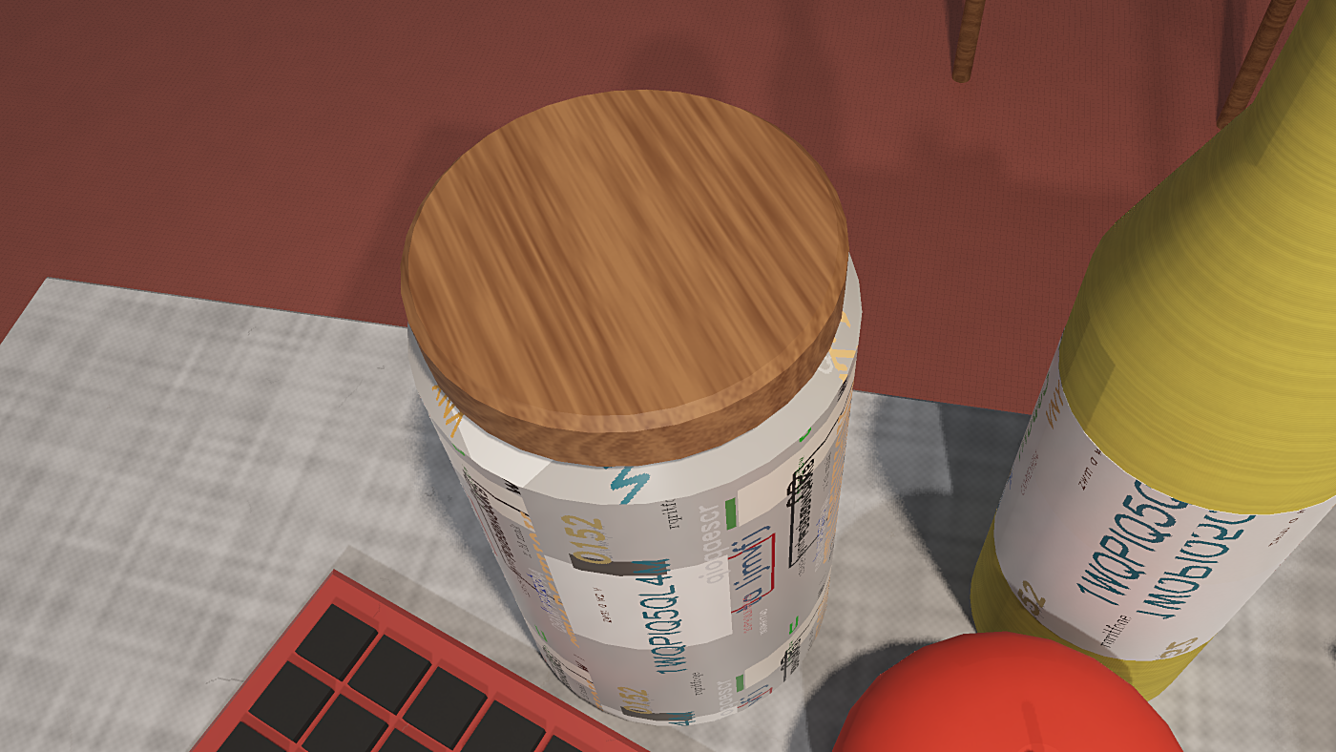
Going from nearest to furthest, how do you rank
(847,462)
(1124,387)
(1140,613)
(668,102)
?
(1124,387)
(668,102)
(1140,613)
(847,462)

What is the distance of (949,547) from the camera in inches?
12.72

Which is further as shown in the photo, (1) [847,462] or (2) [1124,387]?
(1) [847,462]

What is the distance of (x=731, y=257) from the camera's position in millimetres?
193

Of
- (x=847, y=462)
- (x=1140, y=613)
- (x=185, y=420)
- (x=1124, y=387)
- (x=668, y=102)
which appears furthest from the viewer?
(x=185, y=420)

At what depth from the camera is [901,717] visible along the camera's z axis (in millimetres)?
231

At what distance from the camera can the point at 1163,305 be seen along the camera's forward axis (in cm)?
18.1

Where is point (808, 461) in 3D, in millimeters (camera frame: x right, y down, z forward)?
(27, 16, 206)

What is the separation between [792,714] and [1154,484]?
0.13m

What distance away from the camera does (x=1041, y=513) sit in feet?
0.79

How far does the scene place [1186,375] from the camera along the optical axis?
18.1 centimetres

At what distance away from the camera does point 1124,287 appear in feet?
0.62

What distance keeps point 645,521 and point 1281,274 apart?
109 mm

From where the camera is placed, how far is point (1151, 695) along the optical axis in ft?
0.94

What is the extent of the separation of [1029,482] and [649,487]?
0.332 feet

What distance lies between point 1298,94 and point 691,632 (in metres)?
0.15

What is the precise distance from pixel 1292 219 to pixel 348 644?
0.25m

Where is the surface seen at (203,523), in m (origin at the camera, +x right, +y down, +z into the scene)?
(-0.147, 0.047, 0.346)

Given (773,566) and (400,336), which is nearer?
(773,566)

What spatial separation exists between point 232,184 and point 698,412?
1.64 metres

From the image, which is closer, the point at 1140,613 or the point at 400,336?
the point at 1140,613

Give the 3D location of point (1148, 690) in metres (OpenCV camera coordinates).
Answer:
(0.124, 0.081, 0.281)

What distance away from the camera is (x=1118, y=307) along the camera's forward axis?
0.19 m
